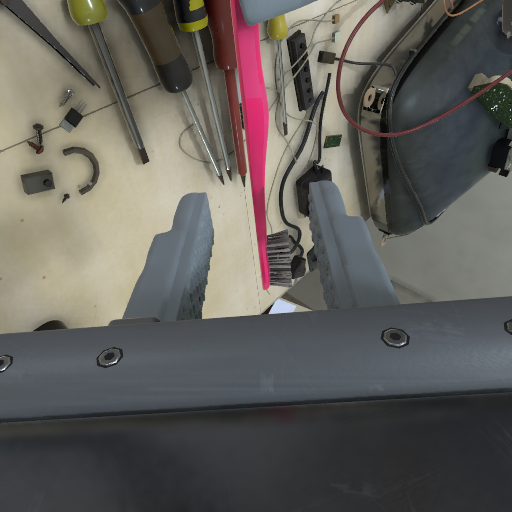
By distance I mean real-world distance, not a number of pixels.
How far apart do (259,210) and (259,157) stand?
25 mm

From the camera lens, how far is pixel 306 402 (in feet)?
0.209

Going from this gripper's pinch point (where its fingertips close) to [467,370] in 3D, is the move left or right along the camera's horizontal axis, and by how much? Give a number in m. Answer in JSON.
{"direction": "right", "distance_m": 0.031}

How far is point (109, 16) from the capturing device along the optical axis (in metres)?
0.311

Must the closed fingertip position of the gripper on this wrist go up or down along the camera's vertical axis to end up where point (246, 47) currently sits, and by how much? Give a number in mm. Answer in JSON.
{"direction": "up", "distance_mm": 52}

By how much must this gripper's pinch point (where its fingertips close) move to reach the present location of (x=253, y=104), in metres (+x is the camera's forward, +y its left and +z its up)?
(-0.014, 0.002, 0.036)

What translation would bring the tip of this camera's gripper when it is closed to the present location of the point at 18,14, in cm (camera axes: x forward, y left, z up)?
(10.1, 15.4, 13.7)

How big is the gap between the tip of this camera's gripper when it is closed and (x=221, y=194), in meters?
0.333

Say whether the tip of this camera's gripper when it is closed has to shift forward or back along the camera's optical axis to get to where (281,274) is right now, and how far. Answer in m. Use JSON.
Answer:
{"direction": "forward", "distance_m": 0.031}

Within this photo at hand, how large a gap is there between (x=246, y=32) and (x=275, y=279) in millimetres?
106

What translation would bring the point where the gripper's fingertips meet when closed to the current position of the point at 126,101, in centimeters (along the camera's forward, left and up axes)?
(16.9, 10.7, 10.7)

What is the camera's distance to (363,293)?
99mm

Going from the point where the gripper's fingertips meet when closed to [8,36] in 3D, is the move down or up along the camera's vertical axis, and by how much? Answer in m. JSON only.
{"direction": "up", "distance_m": 0.127}

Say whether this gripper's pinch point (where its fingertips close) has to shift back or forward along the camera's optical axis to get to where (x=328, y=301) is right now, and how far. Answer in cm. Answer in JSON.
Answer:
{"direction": "back", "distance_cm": 4.6}

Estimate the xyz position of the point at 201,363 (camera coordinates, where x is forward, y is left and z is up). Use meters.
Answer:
(0.070, 0.009, -0.018)

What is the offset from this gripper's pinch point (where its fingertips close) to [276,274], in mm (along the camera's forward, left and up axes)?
(35, -8, -27)

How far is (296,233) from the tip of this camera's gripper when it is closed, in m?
0.497

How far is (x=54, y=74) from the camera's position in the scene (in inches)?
11.85

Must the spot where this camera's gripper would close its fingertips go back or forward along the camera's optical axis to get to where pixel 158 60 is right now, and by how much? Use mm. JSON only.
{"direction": "forward", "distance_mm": 169}
